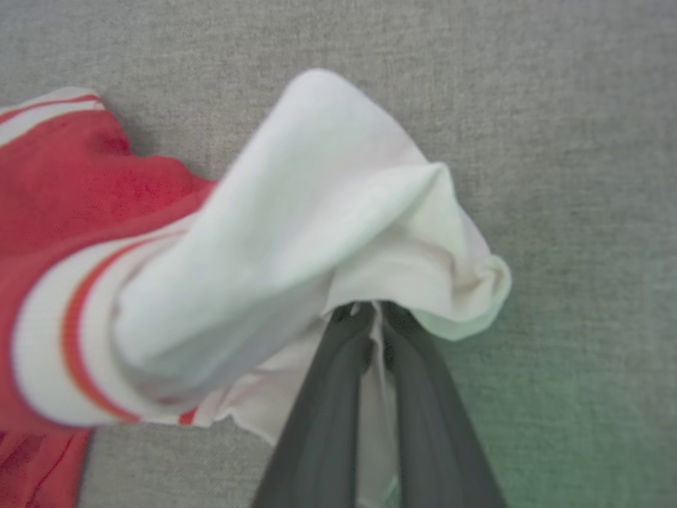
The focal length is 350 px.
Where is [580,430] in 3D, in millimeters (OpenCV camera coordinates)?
(62, 46, 82)

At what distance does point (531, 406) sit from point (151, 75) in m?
0.15

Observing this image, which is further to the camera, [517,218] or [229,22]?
[229,22]

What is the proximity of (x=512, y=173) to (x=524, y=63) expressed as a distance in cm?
3.2

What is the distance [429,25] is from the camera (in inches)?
3.85

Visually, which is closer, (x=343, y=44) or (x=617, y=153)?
(x=617, y=153)

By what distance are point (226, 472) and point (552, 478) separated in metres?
0.09

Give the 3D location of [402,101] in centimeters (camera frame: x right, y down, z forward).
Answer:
(1.8, -4.4, 9.8)

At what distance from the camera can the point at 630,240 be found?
0.08m

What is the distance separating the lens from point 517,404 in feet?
0.28

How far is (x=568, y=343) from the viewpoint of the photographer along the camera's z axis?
83mm

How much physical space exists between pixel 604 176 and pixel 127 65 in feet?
0.51

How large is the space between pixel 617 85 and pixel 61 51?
0.612ft

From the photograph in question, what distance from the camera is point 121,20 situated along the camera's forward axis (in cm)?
12.6

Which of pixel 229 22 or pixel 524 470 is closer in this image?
pixel 524 470

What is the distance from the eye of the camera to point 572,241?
0.08 meters

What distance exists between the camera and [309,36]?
0.11 metres

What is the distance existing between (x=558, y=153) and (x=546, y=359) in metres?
0.06

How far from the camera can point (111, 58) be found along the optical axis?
12.5 cm

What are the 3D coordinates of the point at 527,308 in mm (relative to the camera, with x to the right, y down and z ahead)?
(50, 14, 86)

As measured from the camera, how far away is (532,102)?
3.50 inches
